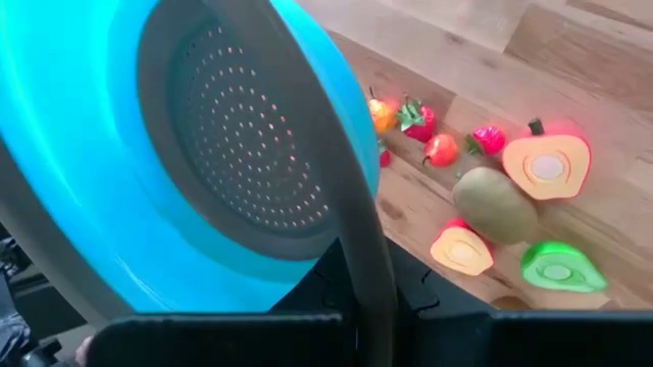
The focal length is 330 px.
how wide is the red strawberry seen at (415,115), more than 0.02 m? Yes.
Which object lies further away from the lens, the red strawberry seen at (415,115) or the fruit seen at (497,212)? It would be the red strawberry.
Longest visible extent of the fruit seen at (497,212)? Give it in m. Somewhere around 0.070 m.
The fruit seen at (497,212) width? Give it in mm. Approximately 48 mm.
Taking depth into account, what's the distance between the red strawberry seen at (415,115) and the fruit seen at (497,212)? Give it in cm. Best guess: 11.3 cm.
